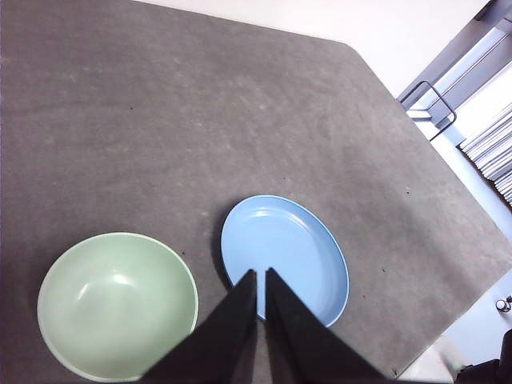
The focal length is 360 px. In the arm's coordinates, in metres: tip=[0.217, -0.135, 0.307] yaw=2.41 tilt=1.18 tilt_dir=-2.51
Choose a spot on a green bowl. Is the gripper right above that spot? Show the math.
Green bowl: pixel (118, 299)
Going straight down, the gripper lands: below the image
Error right in the image ≈ -0.030 m
Error up in the image ≈ 0.119 m
Image right, in the arm's axes = (cos(yaw), sin(yaw)) = (cos(2.41), sin(2.41)) = (-0.744, 0.668)
Image up, in the arm's axes = (-sin(yaw), cos(yaw)) = (-0.668, -0.744)
Move = error right * image right + error up * image up = -0.030 * (-0.744, 0.668) + 0.119 * (-0.668, -0.744) = (-0.057, -0.109) m
New position = tip + move = (0.217, -0.135) + (-0.057, -0.109) = (0.160, -0.244) m
Length of the move = sqrt((-0.057)^2 + (-0.109)^2) = 0.123 m
Lined up (within 0.02 m)? 0.123 >= 0.02, so no
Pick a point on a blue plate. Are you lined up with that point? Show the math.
Blue plate: pixel (269, 231)
Going straight down, the gripper lands: below the image
Error right in the image ≈ 0.144 m
Error up in the image ≈ 0.262 m
Image right, in the arm's axes = (cos(yaw), sin(yaw)) = (cos(2.41), sin(2.41)) = (-0.744, 0.668)
Image up, in the arm's axes = (-sin(yaw), cos(yaw)) = (-0.668, -0.744)
Move = error right * image right + error up * image up = 0.144 * (-0.744, 0.668) + 0.262 * (-0.668, -0.744) = (-0.282, -0.099) m
New position = tip + move = (0.217, -0.135) + (-0.282, -0.099) = (-0.065, -0.234) m
Length of the move = sqrt((-0.282)^2 + (-0.099)^2) = 0.299 m
Lined up (within 0.02 m)? 0.299 >= 0.02, so no
